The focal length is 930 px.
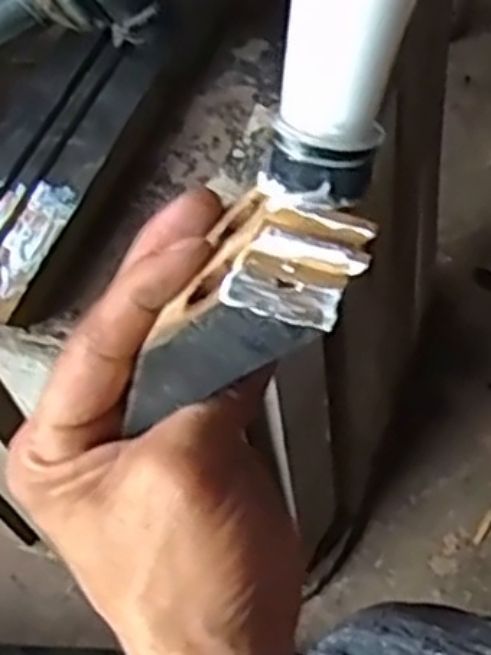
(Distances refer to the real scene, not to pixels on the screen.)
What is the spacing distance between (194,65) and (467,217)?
1.886 feet

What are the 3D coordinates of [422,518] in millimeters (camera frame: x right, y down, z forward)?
(166, 179, 854)

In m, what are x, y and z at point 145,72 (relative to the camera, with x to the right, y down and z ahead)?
(-0.054, -0.139, 0.532)

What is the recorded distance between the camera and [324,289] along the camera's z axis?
0.251 metres

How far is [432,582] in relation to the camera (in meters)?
0.820

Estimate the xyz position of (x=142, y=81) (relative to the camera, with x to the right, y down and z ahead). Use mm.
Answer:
(-56, -134, 530)

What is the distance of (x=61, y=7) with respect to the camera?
0.484 m

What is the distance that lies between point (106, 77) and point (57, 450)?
0.298 metres

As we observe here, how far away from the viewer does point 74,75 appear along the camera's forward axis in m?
0.536

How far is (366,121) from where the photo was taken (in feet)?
0.830

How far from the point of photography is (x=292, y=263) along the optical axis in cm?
25.6

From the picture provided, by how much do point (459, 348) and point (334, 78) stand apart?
73.5 cm

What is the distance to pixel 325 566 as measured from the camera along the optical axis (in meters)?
0.818

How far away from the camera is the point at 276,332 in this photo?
0.808ft

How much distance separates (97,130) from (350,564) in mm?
494

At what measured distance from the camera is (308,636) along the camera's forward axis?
813 millimetres
